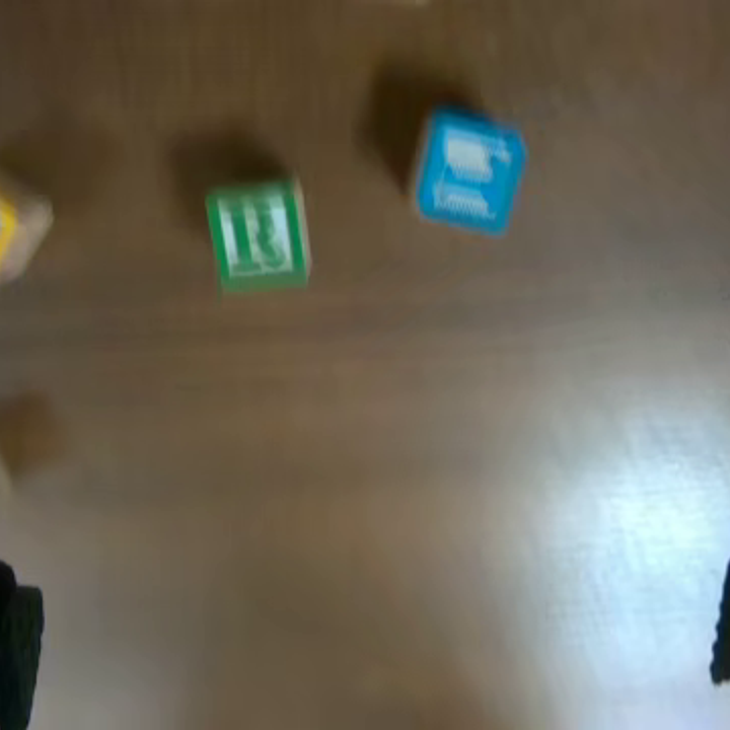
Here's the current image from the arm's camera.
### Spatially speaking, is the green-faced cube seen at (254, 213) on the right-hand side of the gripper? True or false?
False

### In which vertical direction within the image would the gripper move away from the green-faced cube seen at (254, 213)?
Down

